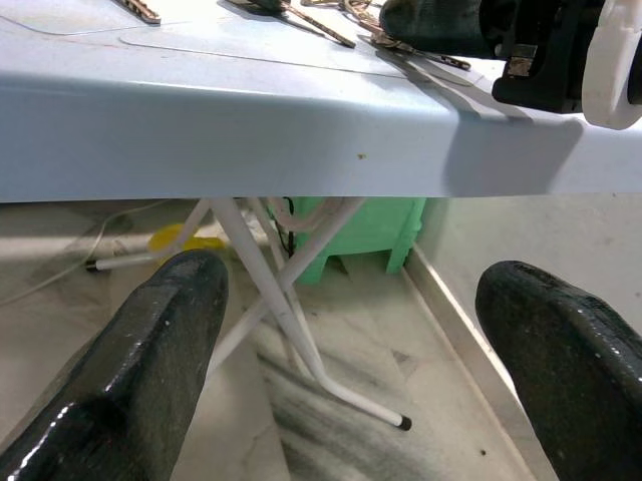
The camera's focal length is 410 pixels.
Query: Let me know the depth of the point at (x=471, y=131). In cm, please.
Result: approx. 17.0cm
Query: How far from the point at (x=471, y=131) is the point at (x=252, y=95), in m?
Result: approx. 0.093m
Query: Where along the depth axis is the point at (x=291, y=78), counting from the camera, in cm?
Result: approx. 14.8cm
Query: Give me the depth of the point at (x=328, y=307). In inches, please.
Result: approx. 40.5in
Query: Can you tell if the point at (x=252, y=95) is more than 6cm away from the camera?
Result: yes
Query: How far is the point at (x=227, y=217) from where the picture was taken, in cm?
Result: approx. 42.8cm
